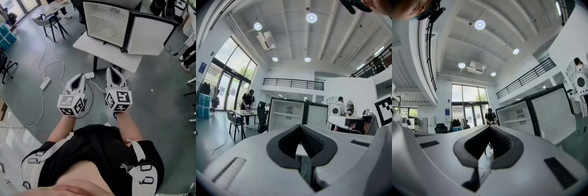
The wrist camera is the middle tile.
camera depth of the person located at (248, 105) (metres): 1.90
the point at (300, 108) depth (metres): 0.81
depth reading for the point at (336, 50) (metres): 3.16
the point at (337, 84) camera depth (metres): 2.65
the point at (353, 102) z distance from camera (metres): 1.51
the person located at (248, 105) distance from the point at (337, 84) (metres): 4.34
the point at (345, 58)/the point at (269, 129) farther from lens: point at (345, 58)
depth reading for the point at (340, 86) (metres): 2.44
